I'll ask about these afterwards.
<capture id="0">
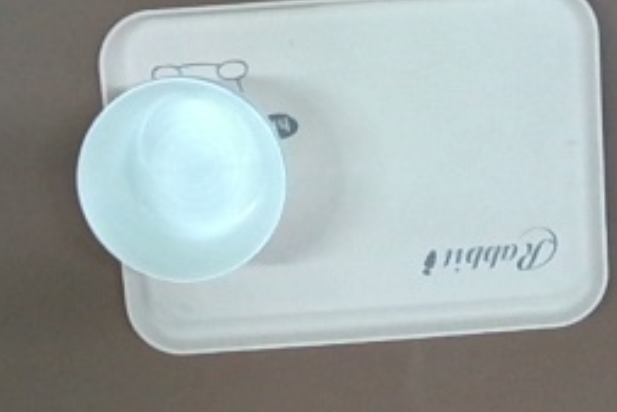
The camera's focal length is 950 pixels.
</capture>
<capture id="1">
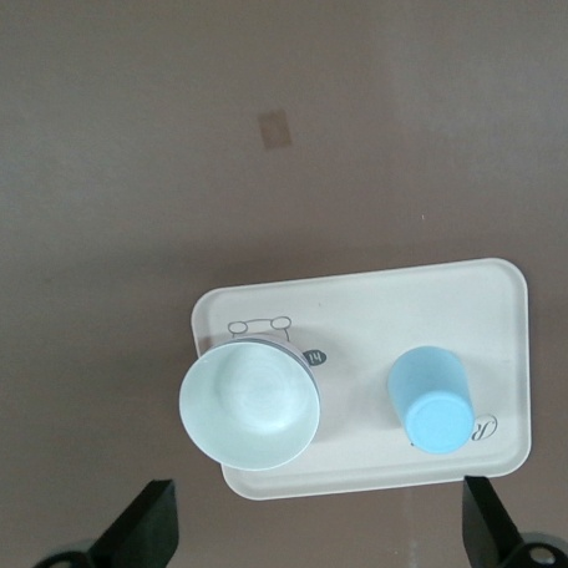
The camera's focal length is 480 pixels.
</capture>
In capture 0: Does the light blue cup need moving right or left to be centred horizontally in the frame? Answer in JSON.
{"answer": "right"}
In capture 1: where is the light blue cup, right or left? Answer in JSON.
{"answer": "right"}
